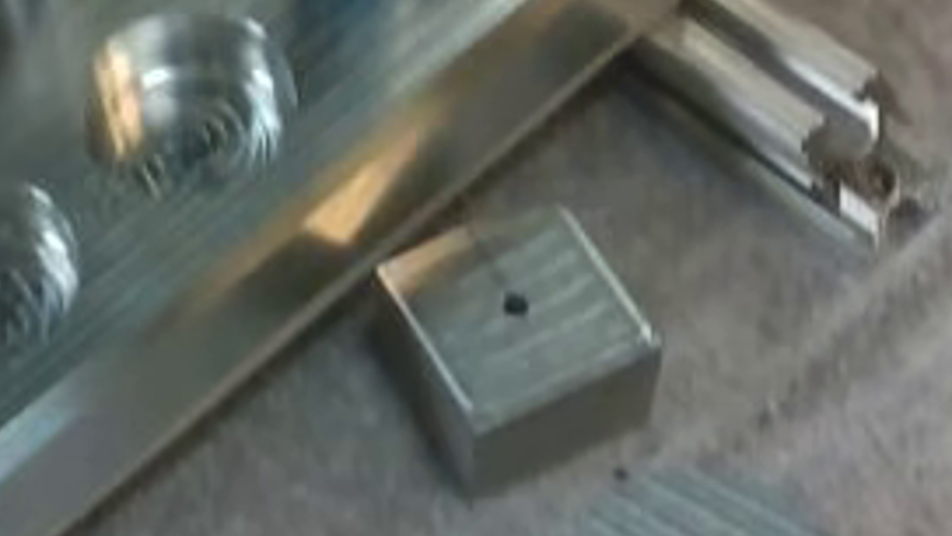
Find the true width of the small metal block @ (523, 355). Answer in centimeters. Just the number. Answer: 4.5
